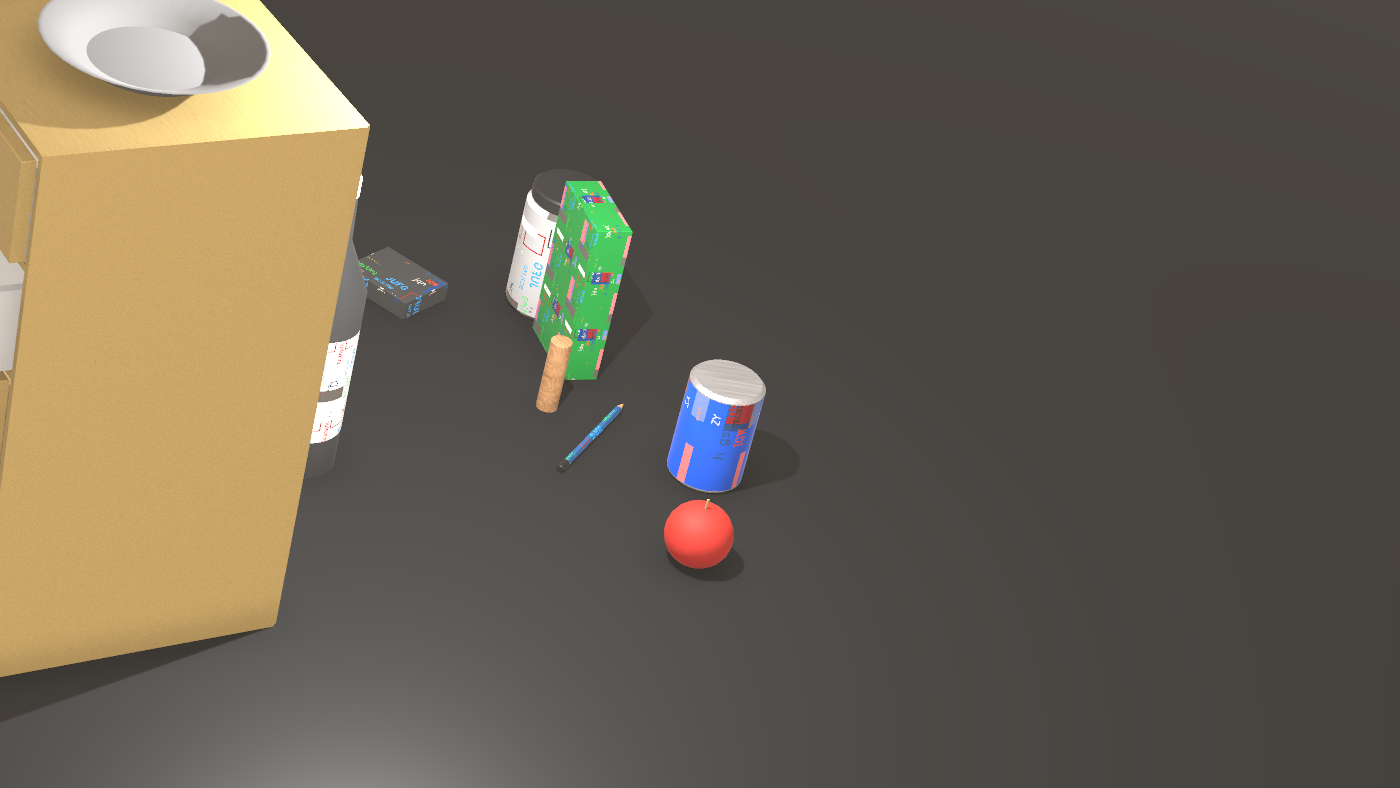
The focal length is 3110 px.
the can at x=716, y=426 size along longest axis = 13 cm
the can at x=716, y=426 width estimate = 7 cm
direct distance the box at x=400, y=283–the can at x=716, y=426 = 40 cm
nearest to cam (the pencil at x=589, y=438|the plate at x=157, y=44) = the plate
